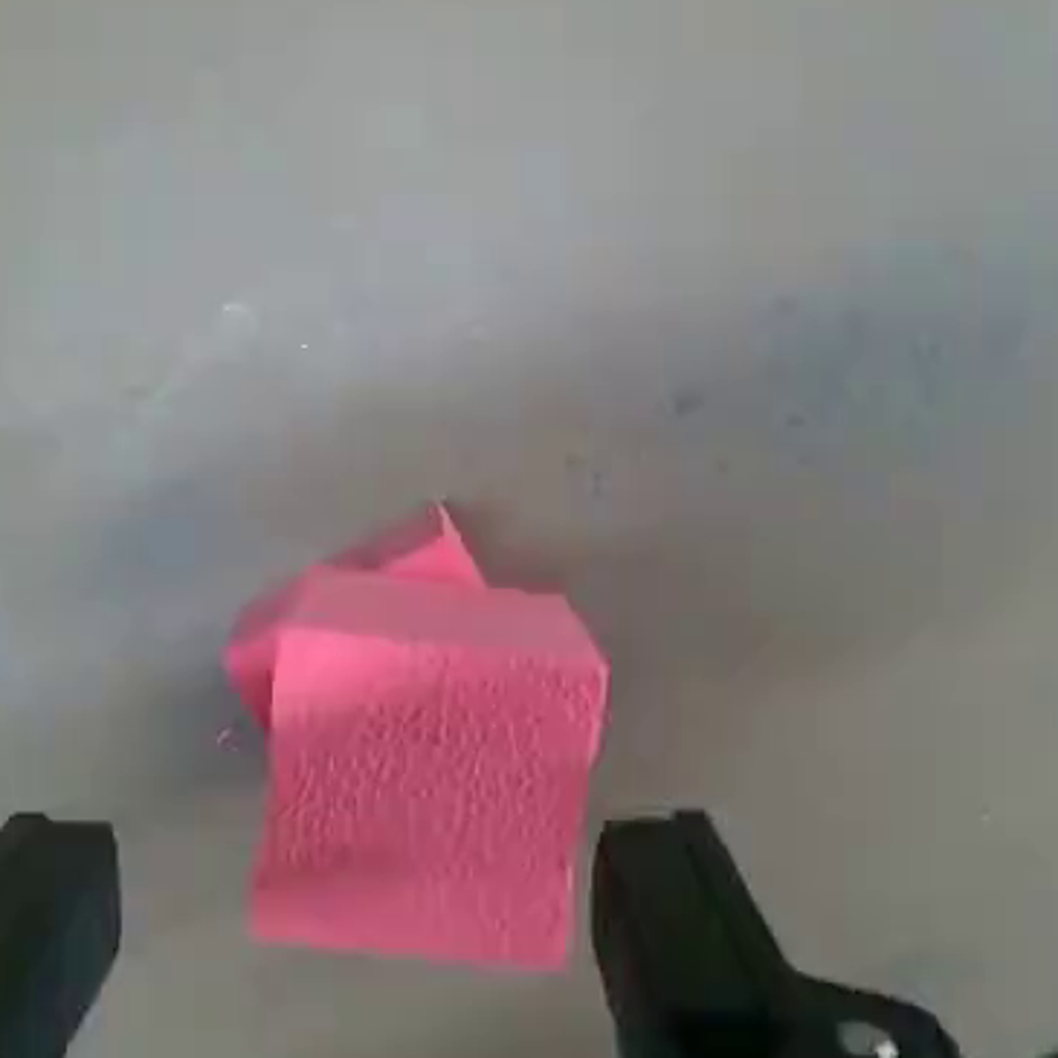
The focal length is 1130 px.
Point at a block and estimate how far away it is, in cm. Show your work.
Location: (436, 705)
Edge pixels: (272, 752), (582, 788)
Size in the image = √((582 − 272)² + (788 − 752)²) = 312 px
Real size ≈ 5.6 cm
Distance = focal length × real size ÷ size in the image = 1130 × 5.6 ÷ 312 = 20.3 cm
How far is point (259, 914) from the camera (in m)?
0.202
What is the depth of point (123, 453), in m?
0.314
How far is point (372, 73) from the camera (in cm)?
30.6
